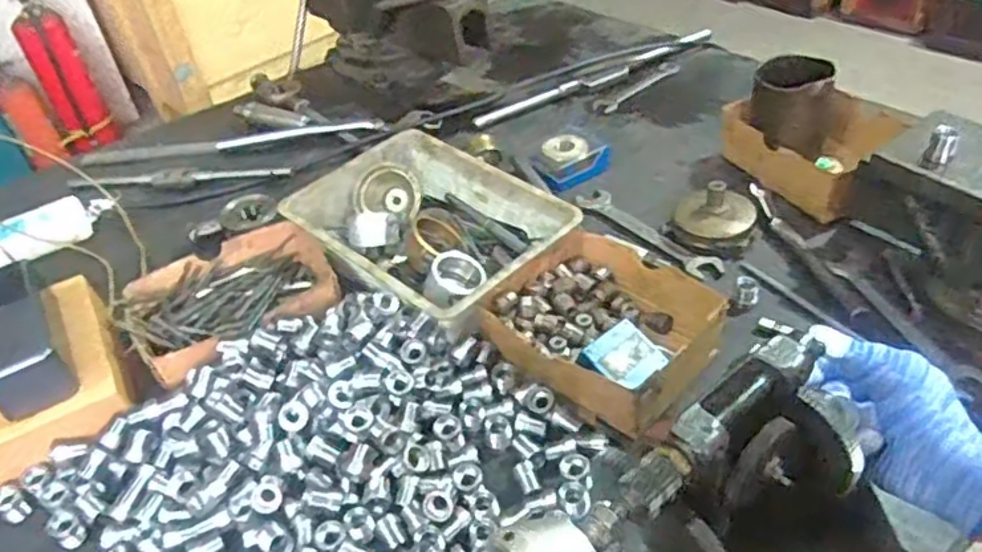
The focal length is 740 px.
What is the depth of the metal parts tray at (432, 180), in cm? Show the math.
Edge pixels: (278, 206), (582, 219)
True size ≈ 28.6 cm
Size in the image = √((582 − 278)² + (219 − 206)²) = 304 px
Distance from the camera = focal length × true size ÷ size in the image = 740 × 28.6 ÷ 304 = 69.6 cm
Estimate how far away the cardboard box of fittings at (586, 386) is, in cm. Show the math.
Edge pixels: (523, 266), (692, 385)
True size ≈ 17.0 cm
Size in the image = √((692 − 523)² + (385 − 266)²) = 207 px
Distance from the camera = focal length × true size ÷ size in the image = 740 × 17.0 ÷ 207 = 60.8 cm
